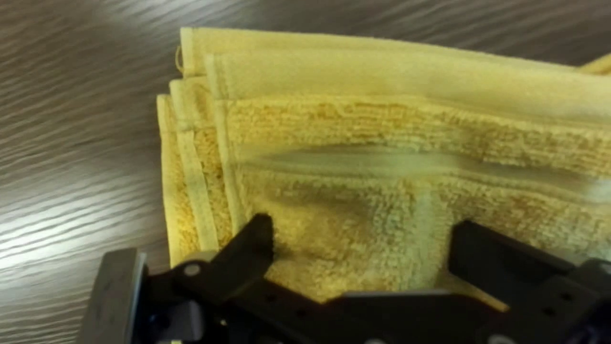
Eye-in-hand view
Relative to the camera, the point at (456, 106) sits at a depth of 13 cm.
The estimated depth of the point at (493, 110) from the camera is 13 cm.
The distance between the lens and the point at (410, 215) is 14 cm.
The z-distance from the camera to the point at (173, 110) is 15 cm.
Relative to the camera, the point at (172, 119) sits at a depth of 15 cm.
